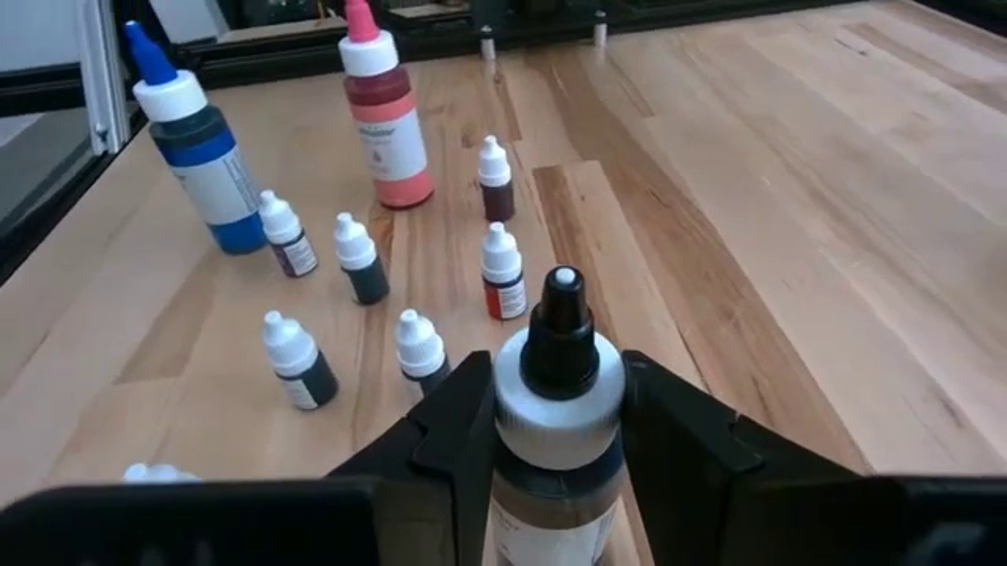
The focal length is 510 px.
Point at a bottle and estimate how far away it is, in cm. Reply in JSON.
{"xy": [191, 132], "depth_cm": 24.4}
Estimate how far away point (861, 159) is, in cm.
30.9
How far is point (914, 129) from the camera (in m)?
0.328
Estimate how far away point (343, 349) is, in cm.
23.5
